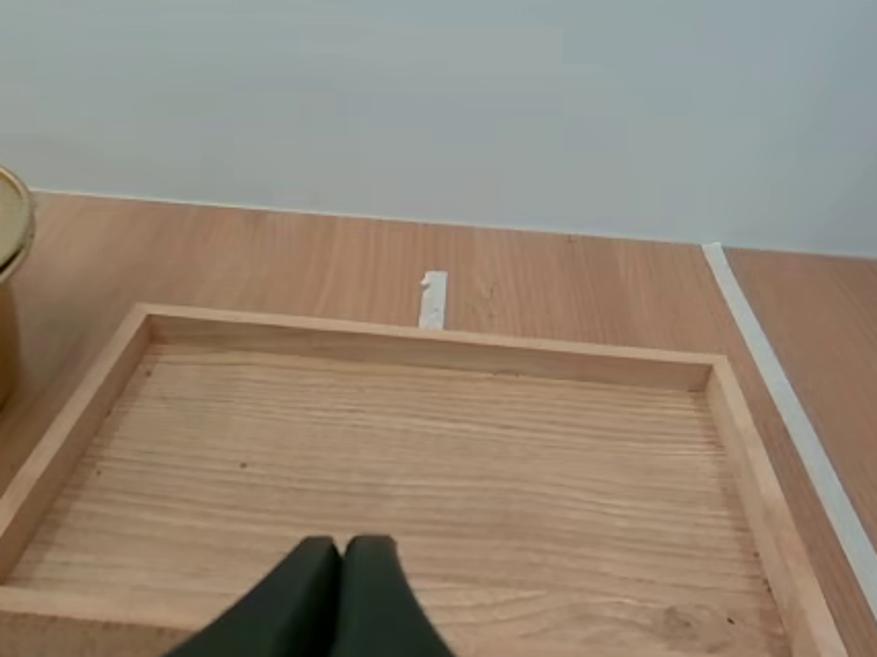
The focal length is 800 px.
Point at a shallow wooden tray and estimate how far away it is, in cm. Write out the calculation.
Position in the image: (580, 499)
Endpoints: (14, 479), (803, 551)
Size in the image = √((803 - 14)² + (551 - 479)²) = 792 px
True size ≈ 25.9 cm
Depth = focal length × true size / size in the image = 800 × 25.9 / 792 = 26.2 cm
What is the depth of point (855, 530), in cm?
29.7
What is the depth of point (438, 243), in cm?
46.0
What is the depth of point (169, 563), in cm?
25.6
